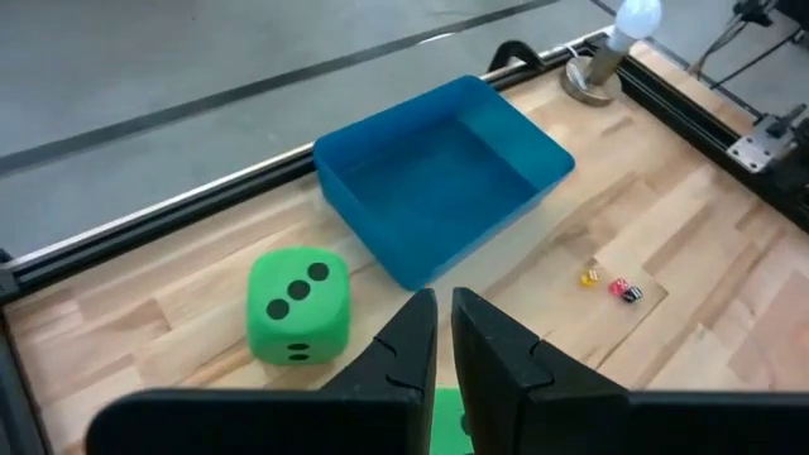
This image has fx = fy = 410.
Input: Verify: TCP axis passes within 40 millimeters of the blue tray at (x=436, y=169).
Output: Nope.
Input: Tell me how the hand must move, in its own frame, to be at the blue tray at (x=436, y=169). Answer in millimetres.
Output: Right by 24 millimeters; down by 49 millimeters; forward by 416 millimeters.
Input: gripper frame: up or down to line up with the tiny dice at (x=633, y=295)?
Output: Down.
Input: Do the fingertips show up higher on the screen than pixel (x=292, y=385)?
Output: Yep.
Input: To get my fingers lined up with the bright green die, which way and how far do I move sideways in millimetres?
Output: Left by 96 millimeters.
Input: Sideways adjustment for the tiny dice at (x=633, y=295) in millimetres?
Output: Right by 245 millimeters.
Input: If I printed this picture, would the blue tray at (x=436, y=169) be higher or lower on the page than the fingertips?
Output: Higher.
